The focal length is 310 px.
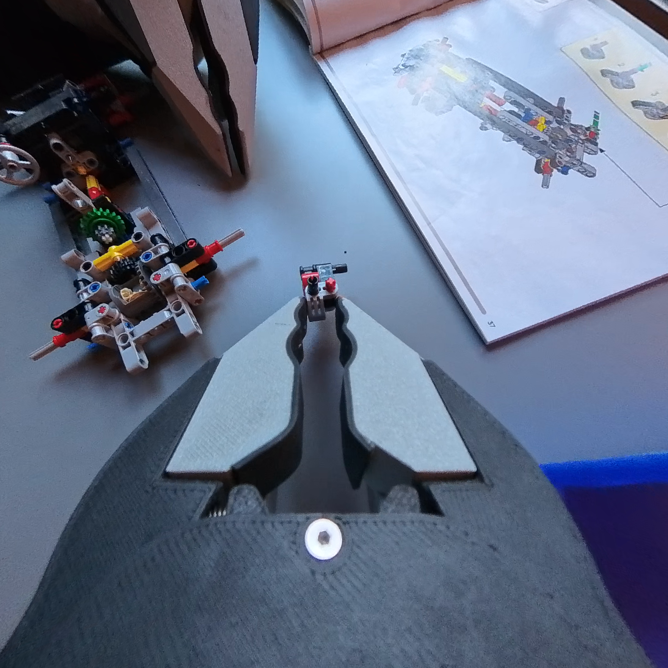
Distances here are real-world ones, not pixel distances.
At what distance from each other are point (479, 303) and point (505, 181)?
0.272 ft

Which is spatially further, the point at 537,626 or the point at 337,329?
the point at 337,329

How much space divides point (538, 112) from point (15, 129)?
32.2cm

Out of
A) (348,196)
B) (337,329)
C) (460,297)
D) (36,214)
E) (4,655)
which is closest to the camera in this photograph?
(4,655)

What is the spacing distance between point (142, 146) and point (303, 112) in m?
0.128

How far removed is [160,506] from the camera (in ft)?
0.187

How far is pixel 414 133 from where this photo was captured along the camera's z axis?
0.201 m

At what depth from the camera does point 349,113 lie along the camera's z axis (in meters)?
0.215

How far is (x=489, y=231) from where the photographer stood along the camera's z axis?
174 mm

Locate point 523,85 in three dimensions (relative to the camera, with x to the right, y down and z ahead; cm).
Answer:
(12.5, -16.6, 20.6)

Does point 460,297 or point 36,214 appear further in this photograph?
point 36,214

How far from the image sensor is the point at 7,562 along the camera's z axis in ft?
0.470

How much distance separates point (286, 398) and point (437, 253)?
0.428 feet

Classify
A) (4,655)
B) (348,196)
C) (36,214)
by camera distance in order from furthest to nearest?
(36,214)
(348,196)
(4,655)

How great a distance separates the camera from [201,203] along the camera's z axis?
0.673 feet

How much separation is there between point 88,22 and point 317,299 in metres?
0.258

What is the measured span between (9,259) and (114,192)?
0.086 meters

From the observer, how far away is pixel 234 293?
0.180 meters

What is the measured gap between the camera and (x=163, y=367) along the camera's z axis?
0.169 meters

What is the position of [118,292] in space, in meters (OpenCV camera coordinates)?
(-0.120, -0.024, 0.164)

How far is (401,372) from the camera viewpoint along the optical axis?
0.091 m

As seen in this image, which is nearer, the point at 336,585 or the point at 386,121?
the point at 336,585

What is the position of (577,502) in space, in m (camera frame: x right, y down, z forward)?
(0.099, 0.068, 0.130)
